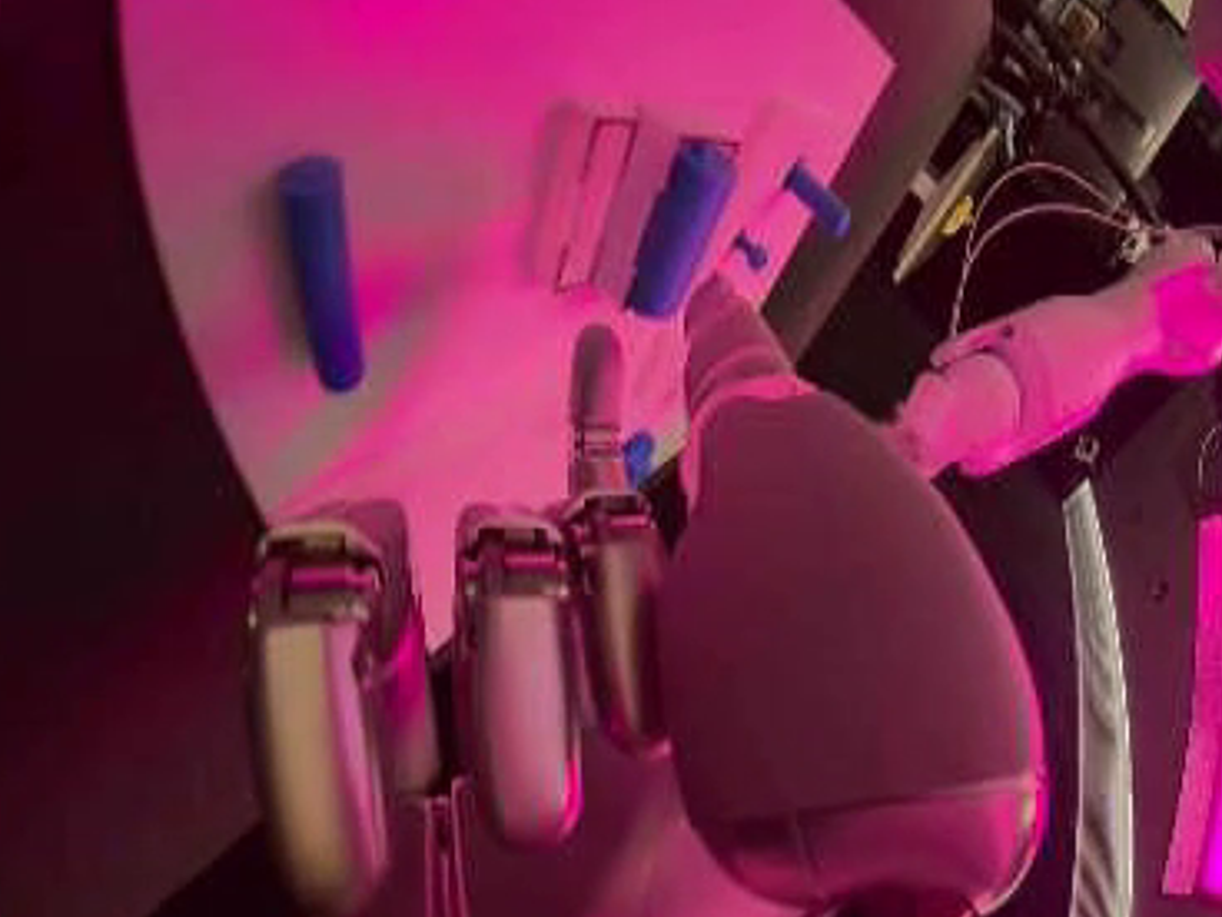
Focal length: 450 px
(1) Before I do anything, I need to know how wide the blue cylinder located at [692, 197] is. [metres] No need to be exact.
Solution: I'd estimate 0.02 metres.
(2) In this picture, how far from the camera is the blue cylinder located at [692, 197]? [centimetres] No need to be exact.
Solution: 15 centimetres, roughly.
